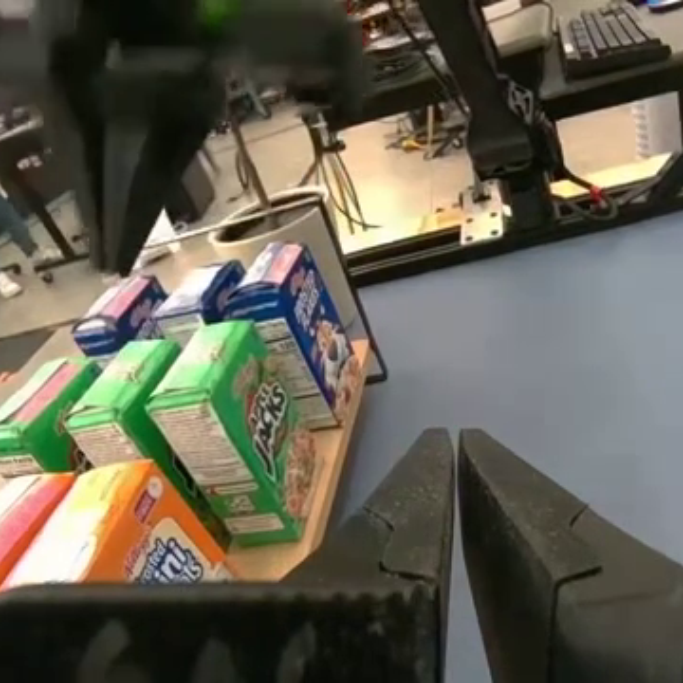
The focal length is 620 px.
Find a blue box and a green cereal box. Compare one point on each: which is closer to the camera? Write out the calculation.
Blue box: pixel (281, 300), depth ~ 40.1 cm
Green cereal box: pixel (222, 406), depth ~ 32.2 cm
Compare the depths: 32.2 < 40.1
Closer: green cereal box
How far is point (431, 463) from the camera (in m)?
0.09
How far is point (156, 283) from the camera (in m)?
0.49
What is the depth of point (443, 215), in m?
0.81
